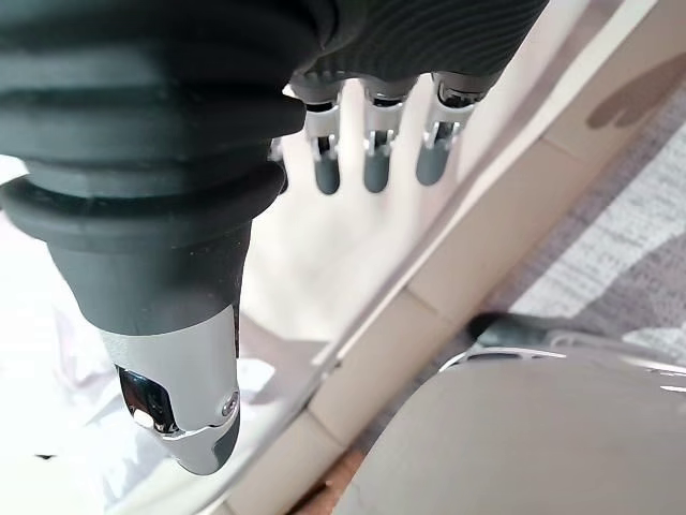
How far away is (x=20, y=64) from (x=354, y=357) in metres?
0.393

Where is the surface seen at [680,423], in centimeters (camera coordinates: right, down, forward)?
(17.0, 7.2, 16.1)

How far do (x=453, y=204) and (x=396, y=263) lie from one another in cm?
8.0

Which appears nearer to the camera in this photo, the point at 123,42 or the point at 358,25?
the point at 123,42

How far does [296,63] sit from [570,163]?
0.385m

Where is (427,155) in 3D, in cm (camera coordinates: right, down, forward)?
(4.4, -5.2, 14.8)

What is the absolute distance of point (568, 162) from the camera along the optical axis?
34.3cm

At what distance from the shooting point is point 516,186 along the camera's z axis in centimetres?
35.2

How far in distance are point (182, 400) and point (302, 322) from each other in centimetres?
24.9

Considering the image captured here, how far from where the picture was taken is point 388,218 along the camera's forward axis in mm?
298

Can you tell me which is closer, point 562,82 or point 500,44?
point 500,44

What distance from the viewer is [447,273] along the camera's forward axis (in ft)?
1.249

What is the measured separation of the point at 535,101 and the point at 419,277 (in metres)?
0.193

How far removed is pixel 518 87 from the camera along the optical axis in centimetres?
27.6

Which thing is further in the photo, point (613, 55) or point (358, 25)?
point (613, 55)

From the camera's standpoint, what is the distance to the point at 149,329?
0.069 metres

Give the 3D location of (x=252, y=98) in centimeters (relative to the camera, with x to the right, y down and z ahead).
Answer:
(-1.2, -2.8, 5.3)

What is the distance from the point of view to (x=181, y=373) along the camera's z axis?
7.9cm

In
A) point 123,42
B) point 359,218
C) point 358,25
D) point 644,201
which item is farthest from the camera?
point 644,201

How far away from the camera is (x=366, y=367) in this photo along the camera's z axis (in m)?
0.410

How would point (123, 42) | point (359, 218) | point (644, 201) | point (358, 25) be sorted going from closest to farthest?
point (123, 42) < point (358, 25) < point (359, 218) < point (644, 201)

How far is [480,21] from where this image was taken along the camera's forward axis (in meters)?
0.072

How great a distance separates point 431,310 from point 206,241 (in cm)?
37.0
